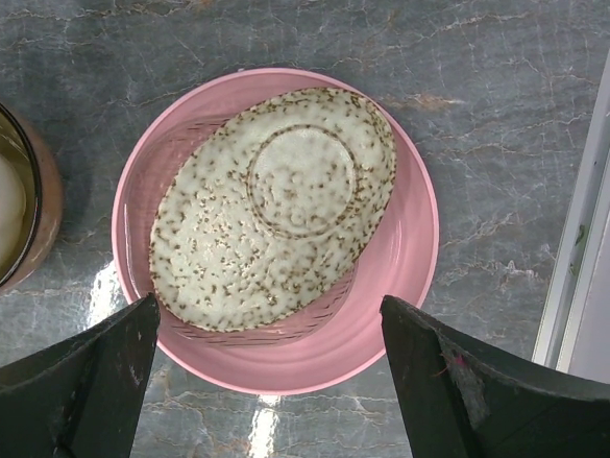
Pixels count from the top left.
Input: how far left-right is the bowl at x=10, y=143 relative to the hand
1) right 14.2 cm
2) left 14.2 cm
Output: 2
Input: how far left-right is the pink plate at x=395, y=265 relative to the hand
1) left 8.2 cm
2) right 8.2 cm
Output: 2
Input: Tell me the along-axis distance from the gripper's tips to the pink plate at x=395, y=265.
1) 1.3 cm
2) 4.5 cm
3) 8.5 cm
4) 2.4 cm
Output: 3
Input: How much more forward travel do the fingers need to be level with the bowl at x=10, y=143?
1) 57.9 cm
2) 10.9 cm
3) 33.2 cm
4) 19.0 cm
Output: 2
